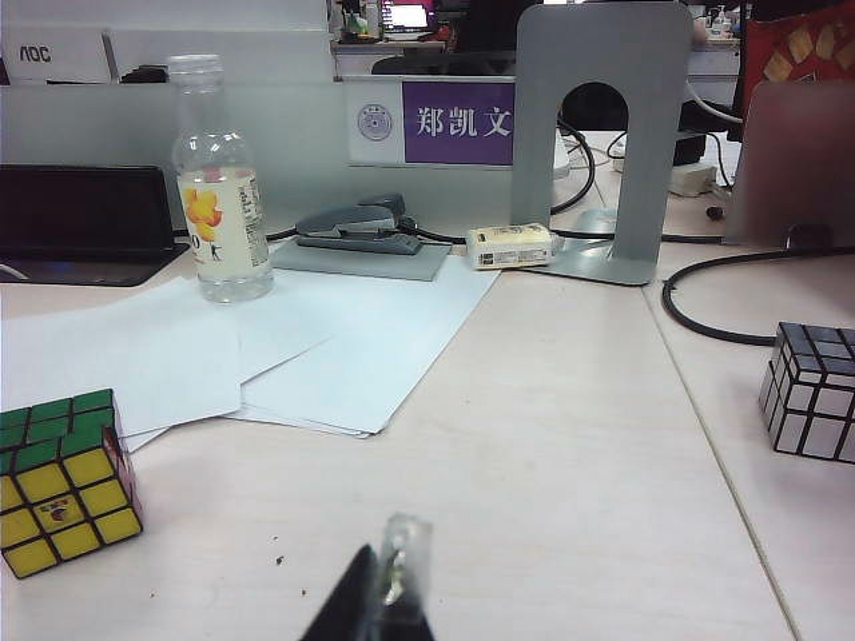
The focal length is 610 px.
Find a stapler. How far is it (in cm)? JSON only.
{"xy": [366, 226], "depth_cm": 64.0}
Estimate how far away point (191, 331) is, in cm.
49.5
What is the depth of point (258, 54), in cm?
74.5
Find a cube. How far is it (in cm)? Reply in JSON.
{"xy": [70, 504], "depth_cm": 27.9}
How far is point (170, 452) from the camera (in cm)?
36.4
